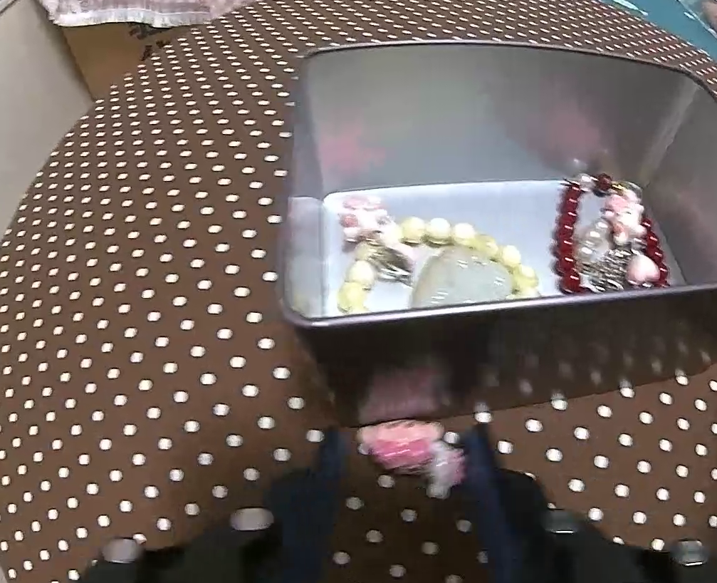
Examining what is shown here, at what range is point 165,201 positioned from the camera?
0.190 metres

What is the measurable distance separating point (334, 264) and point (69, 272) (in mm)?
130

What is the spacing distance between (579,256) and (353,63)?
104 mm

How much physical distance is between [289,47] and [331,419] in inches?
9.36

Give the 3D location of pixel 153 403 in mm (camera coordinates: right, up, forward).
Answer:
(-74, -38, 140)

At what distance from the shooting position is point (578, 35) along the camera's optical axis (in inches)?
10.02

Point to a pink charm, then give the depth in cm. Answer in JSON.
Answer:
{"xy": [401, 448], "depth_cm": 11.4}

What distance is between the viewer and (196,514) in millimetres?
120

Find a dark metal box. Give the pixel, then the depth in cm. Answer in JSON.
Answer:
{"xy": [579, 348], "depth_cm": 9.8}

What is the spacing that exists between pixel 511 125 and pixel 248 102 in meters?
0.147

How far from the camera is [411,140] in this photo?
0.152 m

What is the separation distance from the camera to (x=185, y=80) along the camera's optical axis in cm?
25.0

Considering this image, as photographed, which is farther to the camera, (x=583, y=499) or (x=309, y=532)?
(x=583, y=499)

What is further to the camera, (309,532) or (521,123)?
(521,123)

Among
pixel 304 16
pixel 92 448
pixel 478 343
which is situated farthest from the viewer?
pixel 304 16

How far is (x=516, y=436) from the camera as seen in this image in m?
0.125

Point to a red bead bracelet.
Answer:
(565,234)

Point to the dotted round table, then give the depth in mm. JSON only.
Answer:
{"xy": [124, 306], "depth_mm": 164}

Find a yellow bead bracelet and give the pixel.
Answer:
(451,234)

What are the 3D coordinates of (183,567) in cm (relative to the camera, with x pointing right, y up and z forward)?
(-3.6, -5.1, 6.8)

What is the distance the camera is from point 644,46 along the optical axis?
254mm

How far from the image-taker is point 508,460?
12.1 cm
